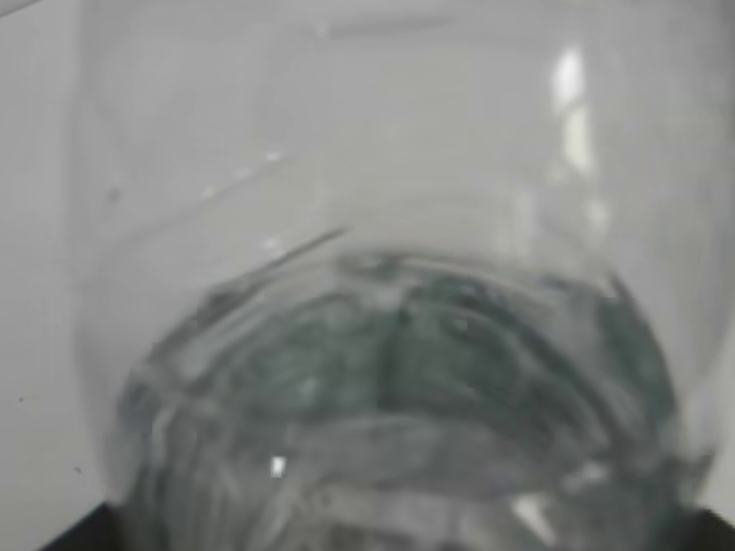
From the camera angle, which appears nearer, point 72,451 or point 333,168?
point 72,451

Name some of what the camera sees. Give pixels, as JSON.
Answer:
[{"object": "bottle", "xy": [406, 303]}]

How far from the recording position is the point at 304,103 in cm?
35.6

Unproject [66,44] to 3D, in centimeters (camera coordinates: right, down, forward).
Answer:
(-19.4, -14.9, 44.9)

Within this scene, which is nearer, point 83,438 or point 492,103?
point 83,438

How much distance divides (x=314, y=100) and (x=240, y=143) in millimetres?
53

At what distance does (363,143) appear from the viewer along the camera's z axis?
0.334 m

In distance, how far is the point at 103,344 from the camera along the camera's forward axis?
22.2 cm

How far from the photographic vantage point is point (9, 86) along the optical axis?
389mm

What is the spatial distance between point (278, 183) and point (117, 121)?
0.095 meters

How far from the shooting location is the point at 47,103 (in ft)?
1.221

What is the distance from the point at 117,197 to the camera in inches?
11.41

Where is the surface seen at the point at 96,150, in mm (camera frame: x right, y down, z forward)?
(-125, -58, 321)

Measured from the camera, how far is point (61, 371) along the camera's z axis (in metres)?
0.208

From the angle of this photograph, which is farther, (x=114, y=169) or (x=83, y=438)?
(x=114, y=169)

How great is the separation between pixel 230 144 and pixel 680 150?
219 millimetres

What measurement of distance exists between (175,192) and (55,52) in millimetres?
207

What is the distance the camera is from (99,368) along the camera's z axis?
0.699ft
